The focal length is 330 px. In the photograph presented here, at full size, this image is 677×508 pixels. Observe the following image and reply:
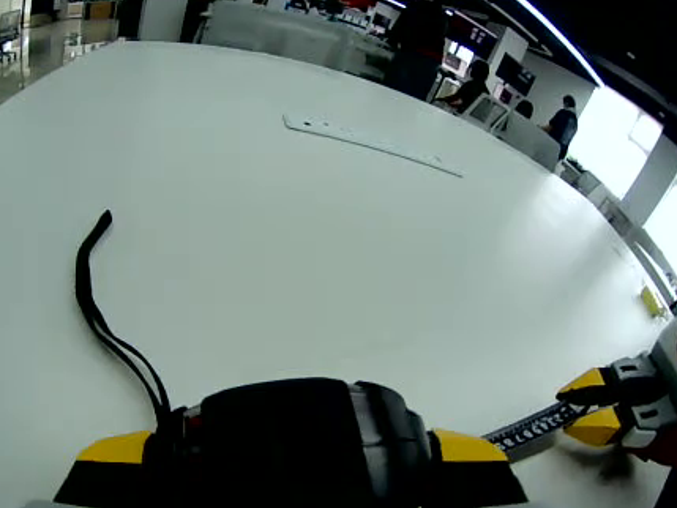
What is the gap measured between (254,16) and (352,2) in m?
5.266

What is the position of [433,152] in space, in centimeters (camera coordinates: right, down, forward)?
(17.2, -18.5, 56.6)

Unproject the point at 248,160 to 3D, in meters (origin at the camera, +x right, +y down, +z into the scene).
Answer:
(-0.086, -0.094, 0.310)

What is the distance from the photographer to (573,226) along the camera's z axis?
712mm

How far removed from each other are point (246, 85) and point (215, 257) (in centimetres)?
43.3

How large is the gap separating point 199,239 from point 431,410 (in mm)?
185

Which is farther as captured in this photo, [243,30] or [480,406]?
[243,30]

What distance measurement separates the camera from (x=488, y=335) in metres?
0.247

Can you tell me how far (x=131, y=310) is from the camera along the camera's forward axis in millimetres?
153

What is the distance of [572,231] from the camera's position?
0.663 m

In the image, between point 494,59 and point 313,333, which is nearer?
point 313,333

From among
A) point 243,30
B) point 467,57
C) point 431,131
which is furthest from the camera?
point 467,57

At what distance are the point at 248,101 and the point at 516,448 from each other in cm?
51.2

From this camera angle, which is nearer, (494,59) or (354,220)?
(354,220)

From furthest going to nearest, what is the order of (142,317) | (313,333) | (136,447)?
1. (313,333)
2. (142,317)
3. (136,447)

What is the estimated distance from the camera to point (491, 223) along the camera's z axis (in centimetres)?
42.7

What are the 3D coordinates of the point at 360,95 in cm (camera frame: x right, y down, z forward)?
(5.8, -37.4, 72.2)

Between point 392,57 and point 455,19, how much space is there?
1.067 metres

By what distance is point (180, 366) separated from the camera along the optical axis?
0.143 meters

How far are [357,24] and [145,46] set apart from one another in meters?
5.444

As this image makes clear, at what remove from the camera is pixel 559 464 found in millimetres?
173

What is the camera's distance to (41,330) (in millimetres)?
119

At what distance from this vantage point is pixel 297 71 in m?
0.719
